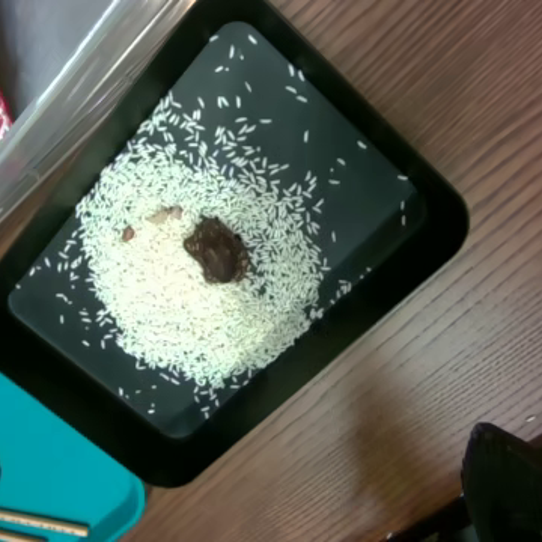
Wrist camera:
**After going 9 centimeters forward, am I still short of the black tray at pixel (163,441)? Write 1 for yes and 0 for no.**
1

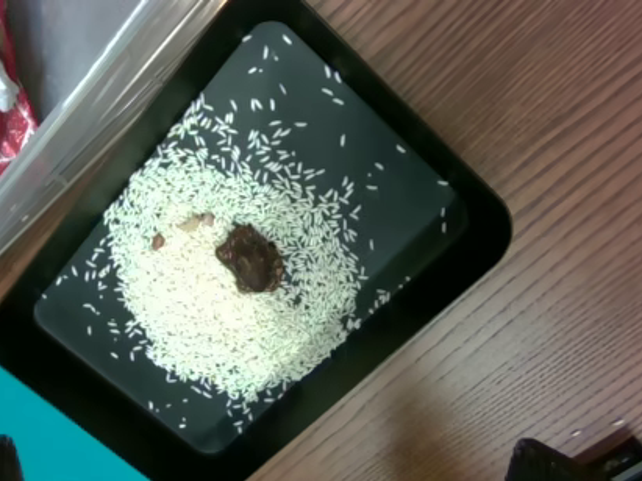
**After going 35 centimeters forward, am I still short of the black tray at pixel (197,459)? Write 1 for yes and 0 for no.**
0

